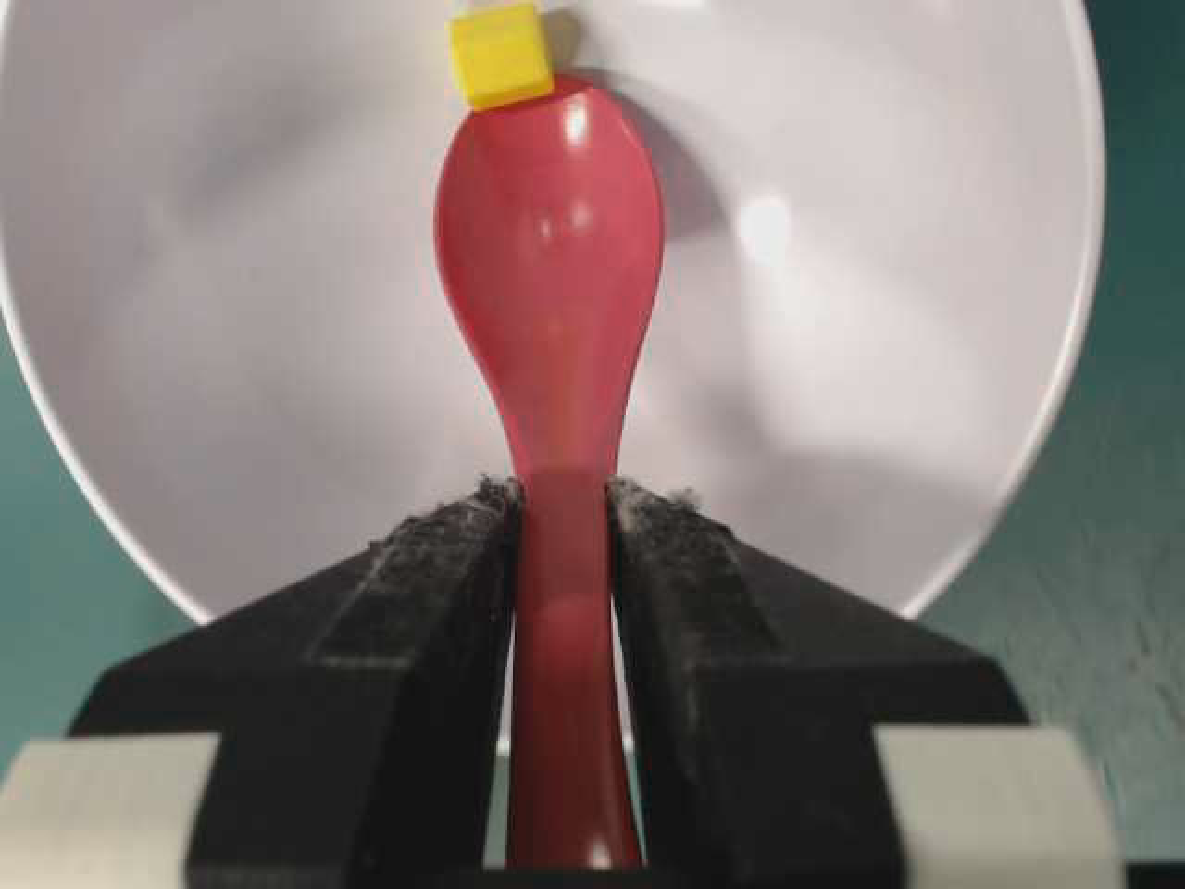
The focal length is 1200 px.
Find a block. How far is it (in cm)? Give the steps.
Position in the image: (502, 52)
Endpoints: (452, 66), (546, 44)
Apparent size = √((546 - 452)² + (66 - 44)²) = 97 px
Actual size ≈ 1.5 cm
Depth = focal length × actual size / apparent size = 1200 × 1.5 / 97 = 18.6 cm
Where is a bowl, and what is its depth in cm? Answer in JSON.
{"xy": [889, 278], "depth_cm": 18.4}
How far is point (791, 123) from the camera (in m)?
0.191
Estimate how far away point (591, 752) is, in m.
0.141
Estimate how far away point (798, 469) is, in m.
0.193
